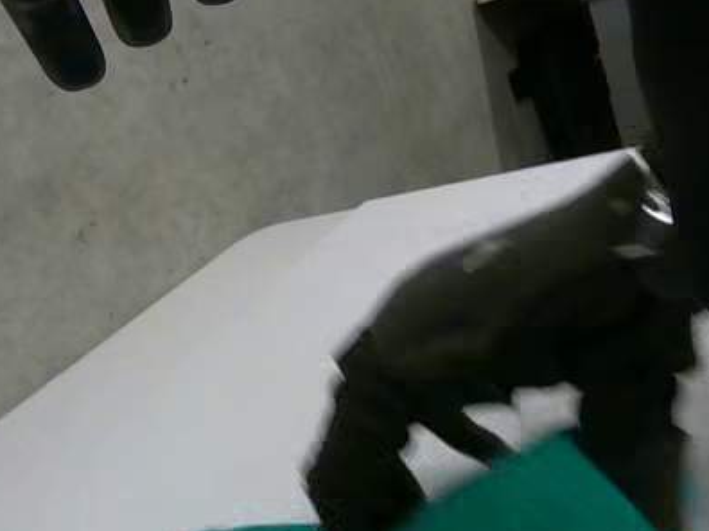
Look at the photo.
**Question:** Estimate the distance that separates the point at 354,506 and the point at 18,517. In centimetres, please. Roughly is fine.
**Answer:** 32

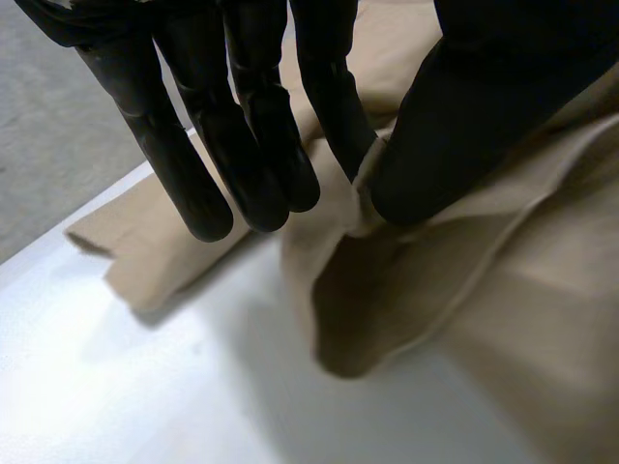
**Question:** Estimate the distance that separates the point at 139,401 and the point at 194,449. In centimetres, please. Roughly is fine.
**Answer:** 4

